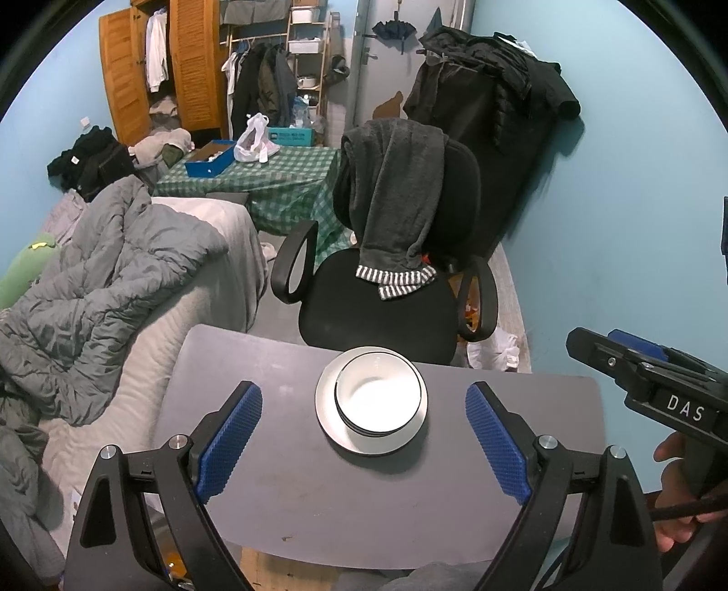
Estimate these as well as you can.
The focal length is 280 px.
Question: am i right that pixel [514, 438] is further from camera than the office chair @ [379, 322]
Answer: no

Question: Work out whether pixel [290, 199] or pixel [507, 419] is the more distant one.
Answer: That would be pixel [290, 199].

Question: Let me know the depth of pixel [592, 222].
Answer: Its depth is about 22.0 inches.

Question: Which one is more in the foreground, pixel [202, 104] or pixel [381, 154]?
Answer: Closer: pixel [381, 154]

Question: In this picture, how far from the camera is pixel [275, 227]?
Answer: I'd say 58.9 inches.

